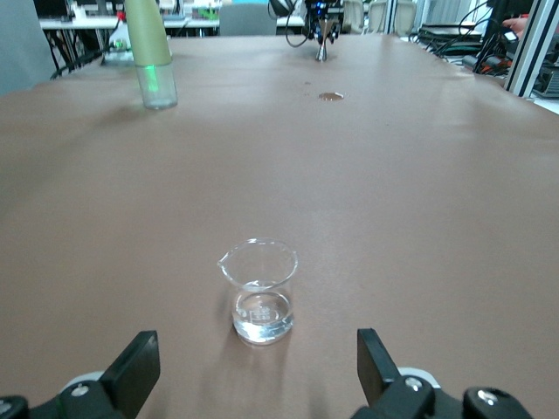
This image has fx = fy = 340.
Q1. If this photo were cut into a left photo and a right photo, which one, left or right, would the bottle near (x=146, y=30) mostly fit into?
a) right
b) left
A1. b) left

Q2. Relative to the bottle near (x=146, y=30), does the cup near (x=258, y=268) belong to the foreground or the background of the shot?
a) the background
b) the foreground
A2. b) the foreground

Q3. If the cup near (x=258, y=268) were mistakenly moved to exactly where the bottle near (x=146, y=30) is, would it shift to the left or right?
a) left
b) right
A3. a) left

